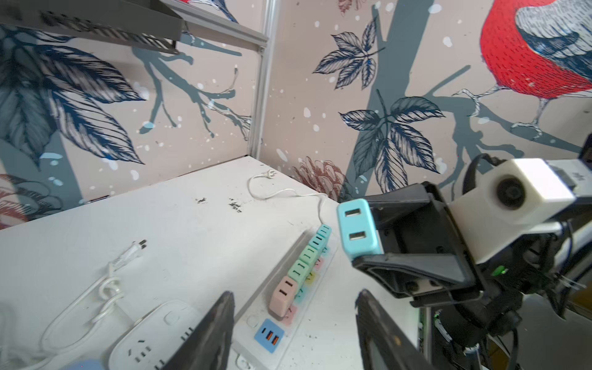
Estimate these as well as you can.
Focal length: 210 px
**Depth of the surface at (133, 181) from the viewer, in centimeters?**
57.3cm

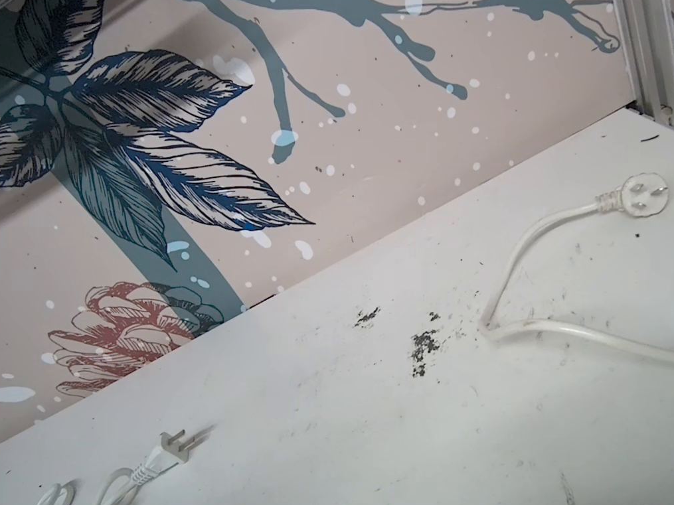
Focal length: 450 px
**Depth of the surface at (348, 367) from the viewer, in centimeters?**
39.2cm

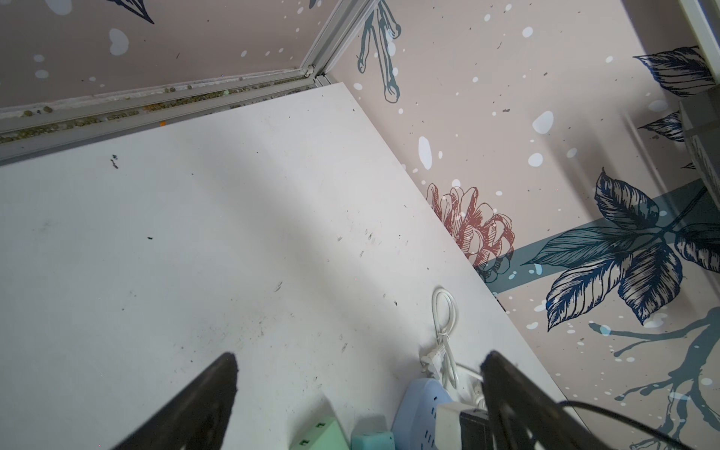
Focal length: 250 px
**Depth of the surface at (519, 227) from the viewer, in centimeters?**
53.0cm

